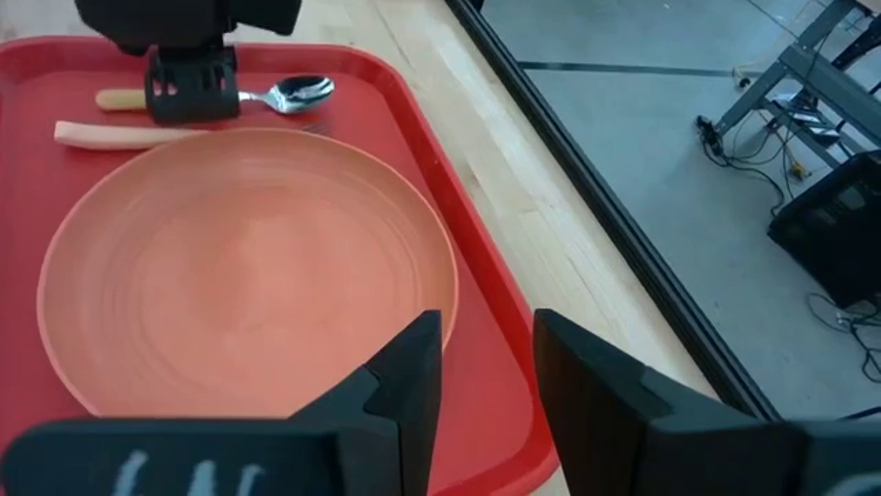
Prompt: Tell me the distance from the viewpoint to the tray @ (454, 179).
Response: About 38.7 cm.

Prompt: Please check if the fingers are aligned to the tray @ (454, 179) within 4 cm. (Y/N)
Response: Y.

